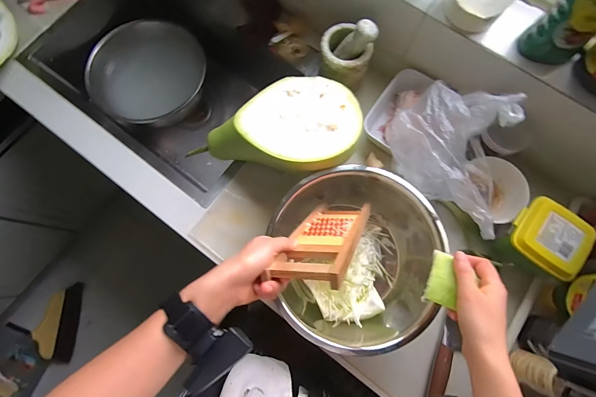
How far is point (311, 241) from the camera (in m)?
0.429
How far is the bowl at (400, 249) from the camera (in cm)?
54.2
